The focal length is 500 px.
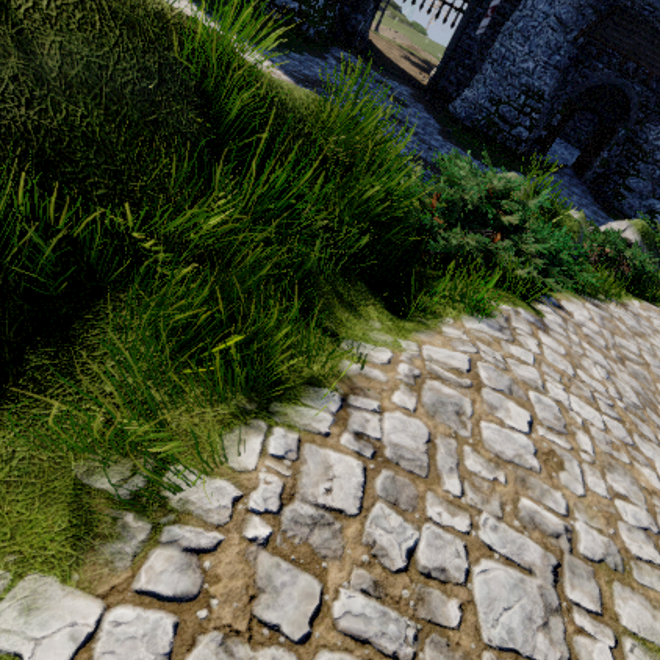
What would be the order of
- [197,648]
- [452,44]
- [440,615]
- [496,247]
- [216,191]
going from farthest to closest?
[452,44] → [496,247] → [216,191] → [440,615] → [197,648]

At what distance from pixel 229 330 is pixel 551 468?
2.23 metres

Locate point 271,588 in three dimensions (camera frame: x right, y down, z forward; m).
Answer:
(-0.24, 1.05, 1.99)

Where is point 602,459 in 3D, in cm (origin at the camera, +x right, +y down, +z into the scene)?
(199, 95, 356)

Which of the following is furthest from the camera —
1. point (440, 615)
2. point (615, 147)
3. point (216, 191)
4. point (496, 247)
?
point (615, 147)

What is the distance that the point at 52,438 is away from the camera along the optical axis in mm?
2269

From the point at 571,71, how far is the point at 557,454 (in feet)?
83.4

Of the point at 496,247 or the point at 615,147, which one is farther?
the point at 615,147

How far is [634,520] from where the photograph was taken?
10.3 feet

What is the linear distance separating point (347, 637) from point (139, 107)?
132 inches

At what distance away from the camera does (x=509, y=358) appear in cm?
419

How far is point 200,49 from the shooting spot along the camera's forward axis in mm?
3942

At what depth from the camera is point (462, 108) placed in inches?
974

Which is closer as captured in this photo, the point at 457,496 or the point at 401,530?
the point at 401,530

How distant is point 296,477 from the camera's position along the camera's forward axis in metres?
2.38

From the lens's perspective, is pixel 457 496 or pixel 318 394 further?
pixel 318 394

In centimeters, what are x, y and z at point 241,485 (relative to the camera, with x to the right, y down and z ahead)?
(-40, 72, 226)

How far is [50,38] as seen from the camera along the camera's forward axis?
305 cm

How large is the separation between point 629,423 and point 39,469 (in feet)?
14.8

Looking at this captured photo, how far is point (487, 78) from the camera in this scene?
23688 millimetres

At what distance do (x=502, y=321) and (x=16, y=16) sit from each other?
4275 millimetres

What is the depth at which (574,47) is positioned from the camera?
22498 millimetres

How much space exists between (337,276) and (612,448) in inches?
100
